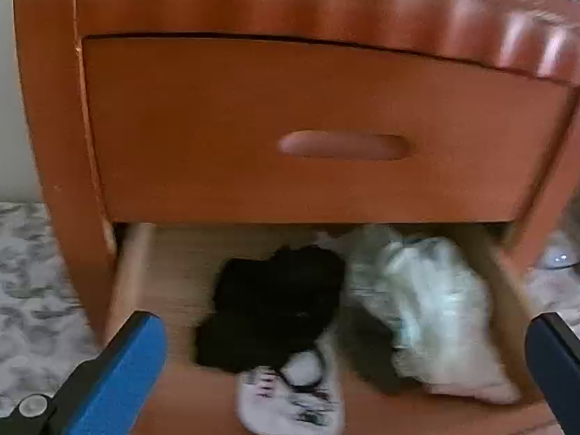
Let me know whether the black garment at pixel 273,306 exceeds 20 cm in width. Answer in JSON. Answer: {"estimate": false}
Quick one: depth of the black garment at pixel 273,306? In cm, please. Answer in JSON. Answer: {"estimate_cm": 36}
